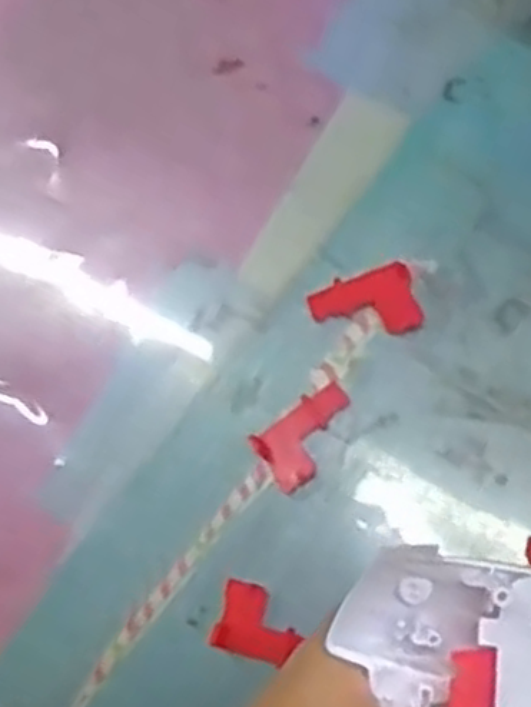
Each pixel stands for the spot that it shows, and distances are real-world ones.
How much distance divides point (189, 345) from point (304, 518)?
0.075 meters

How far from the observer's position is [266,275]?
1.221 ft

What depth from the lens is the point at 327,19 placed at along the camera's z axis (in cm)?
39.9

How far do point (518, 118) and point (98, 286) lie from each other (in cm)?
16.6

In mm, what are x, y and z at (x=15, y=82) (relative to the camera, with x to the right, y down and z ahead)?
(-94, -103, 410)

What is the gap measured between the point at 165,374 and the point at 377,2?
0.533 feet

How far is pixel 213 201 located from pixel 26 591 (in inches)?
6.08

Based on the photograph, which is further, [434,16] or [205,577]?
[434,16]

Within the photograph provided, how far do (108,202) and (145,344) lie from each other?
5.7cm

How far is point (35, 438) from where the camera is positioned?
1.226 ft

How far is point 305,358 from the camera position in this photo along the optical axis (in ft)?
1.183

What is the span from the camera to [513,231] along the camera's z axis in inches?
14.26

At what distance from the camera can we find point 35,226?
1.302ft

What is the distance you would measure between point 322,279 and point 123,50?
0.122 m

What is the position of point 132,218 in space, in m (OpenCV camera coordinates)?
(-0.048, -0.049, 0.388)

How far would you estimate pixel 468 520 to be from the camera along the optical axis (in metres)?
0.338

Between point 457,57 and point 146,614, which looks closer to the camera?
point 146,614

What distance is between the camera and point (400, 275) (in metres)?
0.357

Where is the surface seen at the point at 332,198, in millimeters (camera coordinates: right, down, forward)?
(25, -56, 376)

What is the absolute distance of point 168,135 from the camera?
39.6 cm
